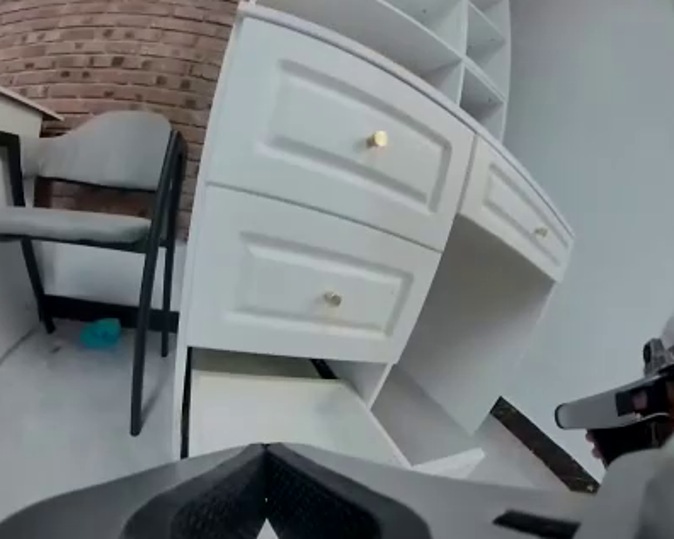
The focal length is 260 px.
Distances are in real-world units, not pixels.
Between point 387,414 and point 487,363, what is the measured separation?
0.41 meters

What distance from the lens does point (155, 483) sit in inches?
1.84

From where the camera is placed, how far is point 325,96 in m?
0.31

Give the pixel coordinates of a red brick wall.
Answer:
(104, 5)

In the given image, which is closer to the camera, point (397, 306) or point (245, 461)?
point (245, 461)

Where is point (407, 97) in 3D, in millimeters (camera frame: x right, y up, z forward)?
(110, 242, 353)

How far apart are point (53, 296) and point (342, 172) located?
104.2cm

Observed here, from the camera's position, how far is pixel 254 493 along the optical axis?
7.4 cm

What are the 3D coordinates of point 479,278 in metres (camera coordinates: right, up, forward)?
(0.538, -0.018, 0.979)

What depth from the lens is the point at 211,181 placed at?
0.27 m

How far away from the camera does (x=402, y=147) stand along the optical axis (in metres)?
0.37

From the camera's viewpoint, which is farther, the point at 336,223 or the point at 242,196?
the point at 336,223

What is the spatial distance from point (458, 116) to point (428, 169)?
0.11m

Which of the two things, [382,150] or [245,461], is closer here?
[245,461]

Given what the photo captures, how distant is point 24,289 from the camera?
427 mm

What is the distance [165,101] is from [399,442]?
134.6cm

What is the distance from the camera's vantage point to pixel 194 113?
2.468ft

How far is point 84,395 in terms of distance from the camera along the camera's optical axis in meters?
0.37
